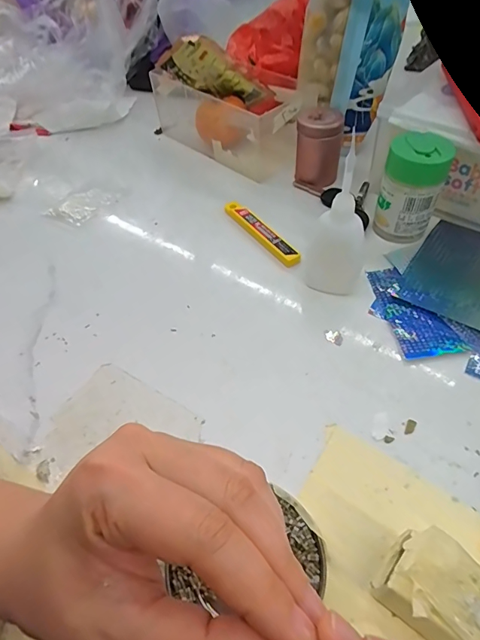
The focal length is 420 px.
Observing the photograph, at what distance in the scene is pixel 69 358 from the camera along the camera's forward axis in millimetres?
320

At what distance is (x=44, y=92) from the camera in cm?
55.3

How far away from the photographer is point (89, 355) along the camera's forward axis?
31.9 cm

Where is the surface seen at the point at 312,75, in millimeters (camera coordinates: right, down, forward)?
(75, -251, 436)

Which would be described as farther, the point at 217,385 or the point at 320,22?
the point at 320,22

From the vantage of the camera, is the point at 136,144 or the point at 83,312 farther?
the point at 136,144

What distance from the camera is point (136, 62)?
577 millimetres

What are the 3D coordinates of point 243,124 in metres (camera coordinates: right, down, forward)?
(0.003, -0.194, 0.422)

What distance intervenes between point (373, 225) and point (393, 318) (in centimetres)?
11.2

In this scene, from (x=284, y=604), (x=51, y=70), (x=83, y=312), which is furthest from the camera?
(x=51, y=70)

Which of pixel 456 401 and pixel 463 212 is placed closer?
pixel 456 401

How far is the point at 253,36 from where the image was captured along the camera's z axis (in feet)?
1.65

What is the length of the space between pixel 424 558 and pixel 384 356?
0.14m

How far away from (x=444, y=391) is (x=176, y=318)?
200mm

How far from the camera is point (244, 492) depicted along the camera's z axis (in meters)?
0.14

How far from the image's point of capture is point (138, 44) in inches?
22.19

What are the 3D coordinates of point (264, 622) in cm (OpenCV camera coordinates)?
(0.7, 8.7, 12.2)

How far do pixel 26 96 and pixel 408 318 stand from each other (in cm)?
54.5

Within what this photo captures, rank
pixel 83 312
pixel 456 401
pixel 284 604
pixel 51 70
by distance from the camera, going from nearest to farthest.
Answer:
pixel 284 604
pixel 456 401
pixel 83 312
pixel 51 70

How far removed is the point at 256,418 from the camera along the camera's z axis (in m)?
0.28

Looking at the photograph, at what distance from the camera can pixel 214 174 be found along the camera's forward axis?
0.47 metres

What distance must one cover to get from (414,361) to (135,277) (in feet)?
0.76

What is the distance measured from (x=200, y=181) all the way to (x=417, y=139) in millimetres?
225
